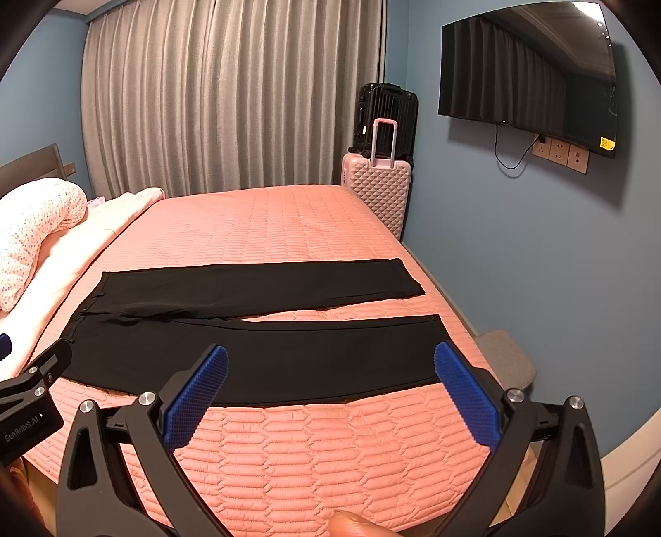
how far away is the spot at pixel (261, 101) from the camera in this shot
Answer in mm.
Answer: around 1368 mm
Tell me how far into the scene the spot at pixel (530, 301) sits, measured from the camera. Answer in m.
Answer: around 0.719 m
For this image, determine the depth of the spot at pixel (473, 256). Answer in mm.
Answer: around 1059 mm
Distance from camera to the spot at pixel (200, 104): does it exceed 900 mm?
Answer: yes
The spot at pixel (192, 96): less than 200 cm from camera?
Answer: yes
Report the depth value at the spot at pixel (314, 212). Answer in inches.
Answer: around 38.9 in
